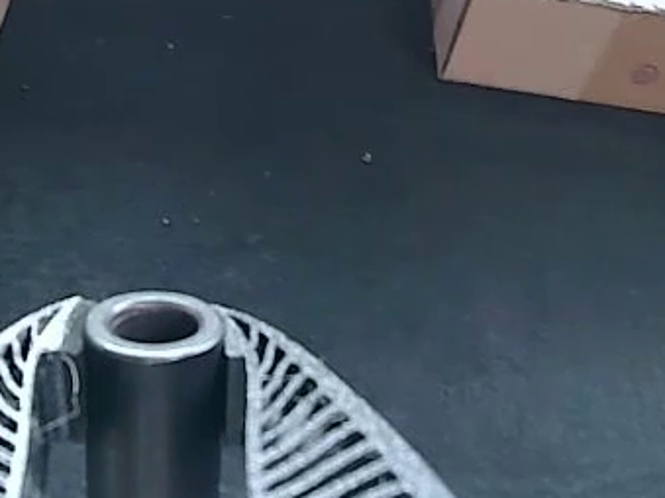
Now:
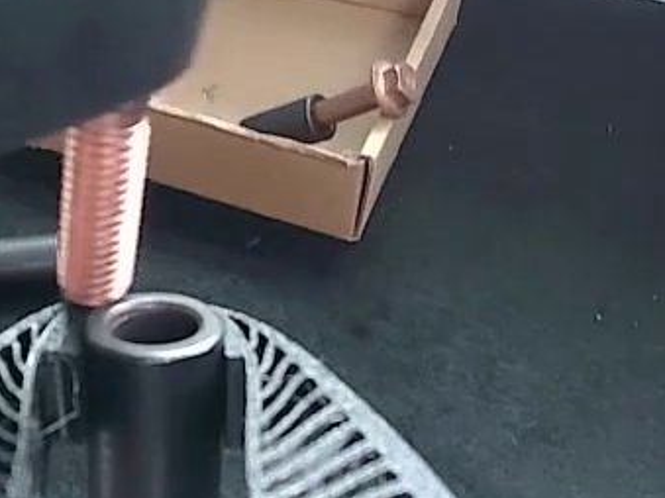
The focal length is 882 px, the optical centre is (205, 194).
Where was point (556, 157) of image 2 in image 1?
[124, 81]
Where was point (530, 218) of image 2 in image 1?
[104, 141]
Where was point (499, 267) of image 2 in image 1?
[77, 193]
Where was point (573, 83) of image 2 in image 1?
[137, 8]
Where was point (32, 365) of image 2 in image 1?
on the gripper
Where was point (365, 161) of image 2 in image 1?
out of view
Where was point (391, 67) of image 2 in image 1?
out of view
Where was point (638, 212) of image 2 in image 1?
[197, 119]
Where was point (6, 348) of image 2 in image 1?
on the gripper
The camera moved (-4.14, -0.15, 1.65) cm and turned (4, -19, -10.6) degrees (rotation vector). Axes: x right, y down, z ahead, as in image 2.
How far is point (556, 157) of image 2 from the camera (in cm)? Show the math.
Match in image 1: (124, 81)
Lens distortion: small
With the camera's turn undone = (124, 81) rotated by (-4, 19, 10.6) degrees = (436, 155)
Parallax in x = 436 - 556 = -120 px
Pixels from centre = 436 - 205 = 231 px
Depth = (focal length * move right - pixels from centre * move ahead) / parallax = (882 * (-4.14) - 231 * 1.65) / (-120) = (-3651.48 - 381.15) / (-120) = -4032.63 / (-120) = 33.6 cm
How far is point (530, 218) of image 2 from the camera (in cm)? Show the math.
Match in image 1: (104, 141)
Lens distortion: small
With the camera's turn undone = (104, 141) rotated by (-4, 19, 10.6) degrees = (404, 212)
Parallax in x = 404 - 530 = -126 px
Pixels from centre = 404 - 205 = 199 px
Depth = (focal length * move right - pixels from centre * move ahead) / parallax = (882 * (-4.14) - 199 * 1.65) / (-126) = (-3651.48 - 328.35) / (-126) = -3979.83 / (-126) = 31.6 cm
